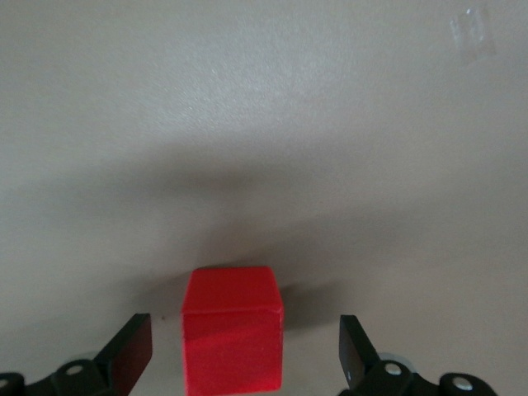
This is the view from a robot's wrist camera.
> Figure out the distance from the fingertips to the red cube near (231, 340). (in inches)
0.5 inches
